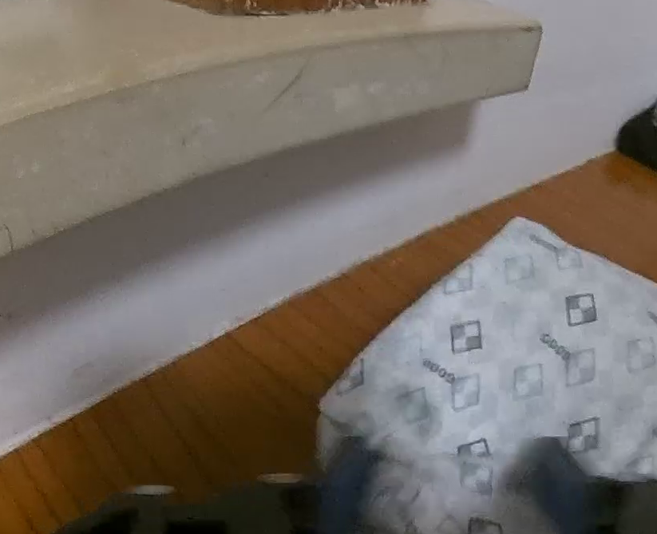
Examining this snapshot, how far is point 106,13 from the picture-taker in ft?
0.488

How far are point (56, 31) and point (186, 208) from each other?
0.068 meters

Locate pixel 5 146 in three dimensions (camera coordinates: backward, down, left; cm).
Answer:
(-9.6, -2.2, 6.0)

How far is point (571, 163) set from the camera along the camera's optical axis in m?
0.365

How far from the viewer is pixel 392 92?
16.1 centimetres

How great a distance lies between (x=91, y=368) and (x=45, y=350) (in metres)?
0.019

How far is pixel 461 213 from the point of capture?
0.296 meters

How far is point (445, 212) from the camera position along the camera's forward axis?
0.284 m

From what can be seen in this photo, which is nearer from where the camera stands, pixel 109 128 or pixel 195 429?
pixel 109 128

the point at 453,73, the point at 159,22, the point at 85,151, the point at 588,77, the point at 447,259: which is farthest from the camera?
the point at 588,77

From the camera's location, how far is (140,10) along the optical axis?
0.497ft

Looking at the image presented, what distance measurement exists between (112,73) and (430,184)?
0.182 m

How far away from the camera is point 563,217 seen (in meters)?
0.312

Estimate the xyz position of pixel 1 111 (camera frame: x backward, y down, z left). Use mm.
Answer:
(-94, -28, 60)

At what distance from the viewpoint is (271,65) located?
0.430ft

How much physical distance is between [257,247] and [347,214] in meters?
0.044

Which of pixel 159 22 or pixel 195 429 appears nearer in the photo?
pixel 159 22
